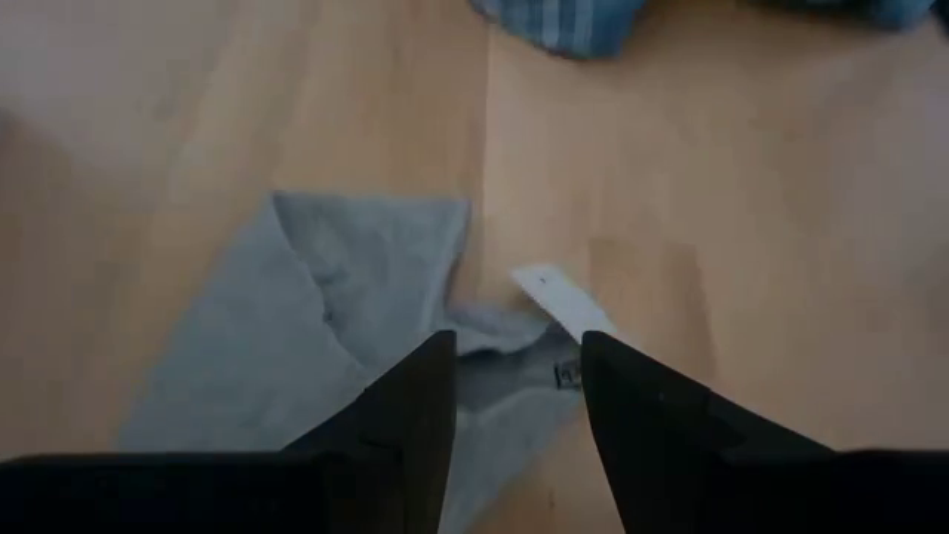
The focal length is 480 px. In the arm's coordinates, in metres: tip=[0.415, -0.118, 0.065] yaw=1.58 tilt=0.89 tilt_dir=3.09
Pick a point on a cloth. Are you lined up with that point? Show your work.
Cloth: pixel (318, 304)
Spot straight below the gripper: (495, 418)
Gap right in the image: about -0.065 m
Gap up in the image: about 0.040 m
Image right, in the arm's axes = (cos(yaw), sin(yaw)) = (cos(1.58), sin(1.58)) = (-0.009, 1.000)
Image up, in the arm's axes = (-sin(yaw), cos(yaw)) = (-1.000, -0.009)
Move = gap right * image right + gap up * image up = -0.065 * (-0.009, 1.000) + 0.040 * (-1.000, -0.009) = (-0.039, -0.065) m
Target = tip + move = (0.415, -0.118) + (-0.039, -0.065) = (0.376, -0.183) m
Distance to move = sqrt((-0.039)^2 + (-0.065)^2) = 0.076 m
Lined up (within 0.02 m)? 0.076 >= 0.02, so no
